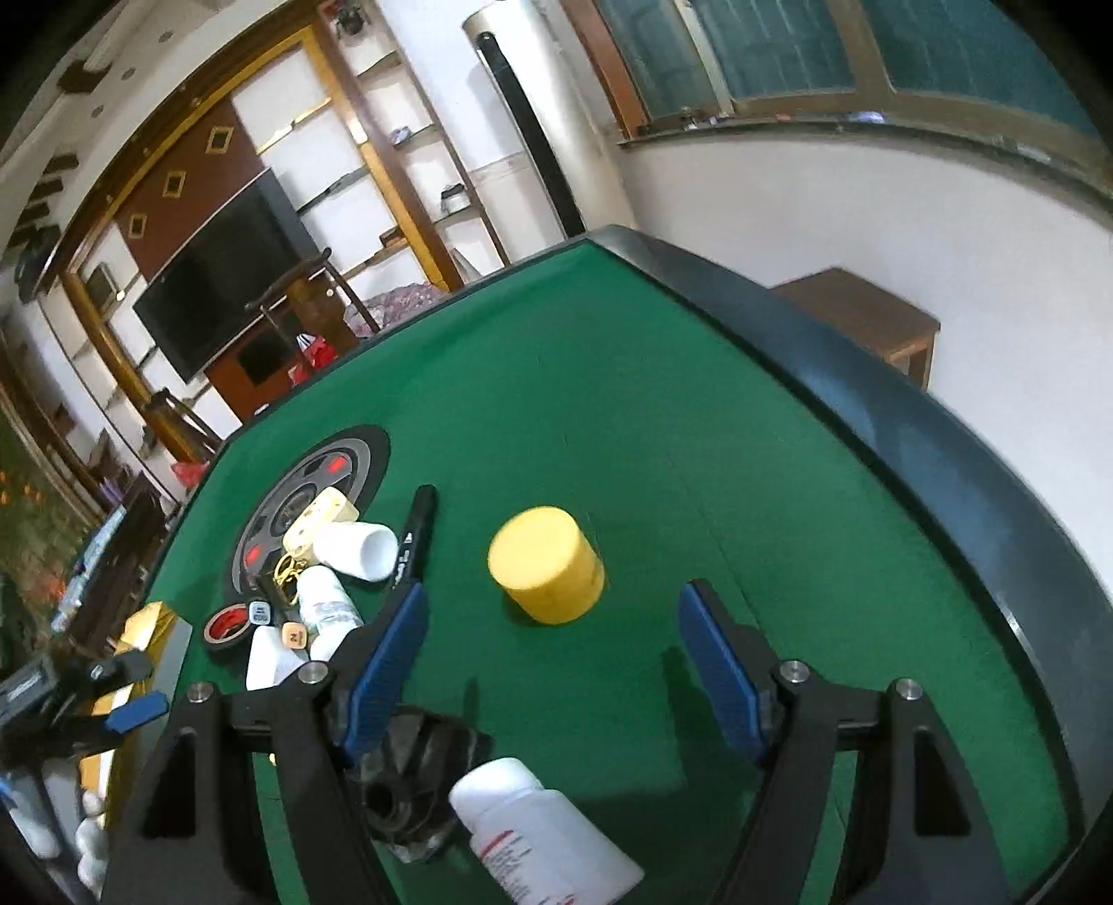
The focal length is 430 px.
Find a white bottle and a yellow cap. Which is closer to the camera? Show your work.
White bottle: pixel (326, 608), depth ≈ 18.8 cm
Yellow cap: pixel (542, 560), depth ≈ 15.9 cm
Depths: 15.9 < 18.8
Closer to the camera: yellow cap
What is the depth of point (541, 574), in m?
0.155
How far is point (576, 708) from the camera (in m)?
0.143
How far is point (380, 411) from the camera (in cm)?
42.3
